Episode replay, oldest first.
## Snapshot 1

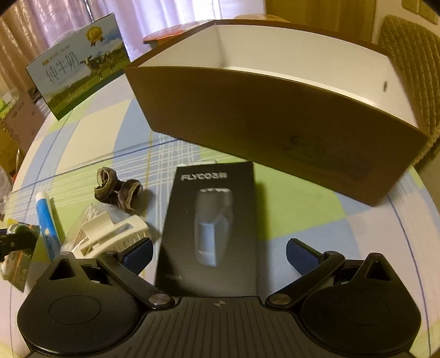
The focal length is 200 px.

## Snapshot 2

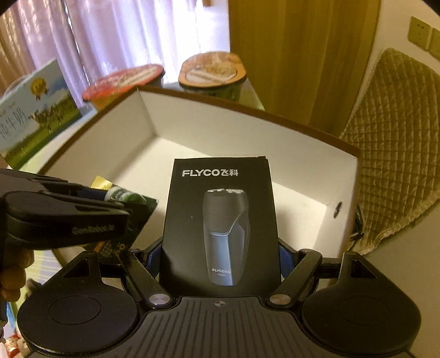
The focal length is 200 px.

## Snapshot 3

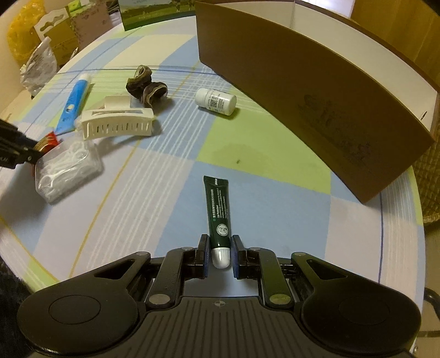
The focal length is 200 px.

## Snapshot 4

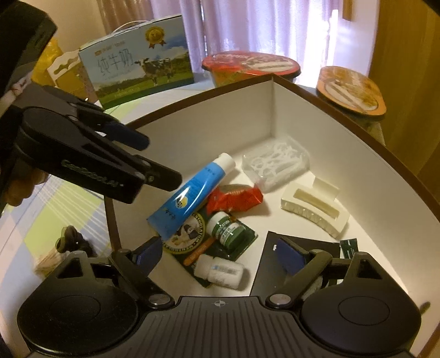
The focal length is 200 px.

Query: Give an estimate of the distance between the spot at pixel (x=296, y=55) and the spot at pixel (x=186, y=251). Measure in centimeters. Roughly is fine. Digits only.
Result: 123
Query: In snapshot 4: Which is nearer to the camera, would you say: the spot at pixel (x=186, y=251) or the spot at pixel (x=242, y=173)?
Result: spot at pixel (x=186, y=251)
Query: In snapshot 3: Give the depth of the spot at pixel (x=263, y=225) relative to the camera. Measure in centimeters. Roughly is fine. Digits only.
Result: 18
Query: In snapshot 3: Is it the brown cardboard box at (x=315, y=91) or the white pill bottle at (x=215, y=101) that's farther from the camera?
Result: white pill bottle
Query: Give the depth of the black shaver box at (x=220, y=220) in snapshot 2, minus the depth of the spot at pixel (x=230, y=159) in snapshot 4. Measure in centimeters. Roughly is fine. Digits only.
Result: -16
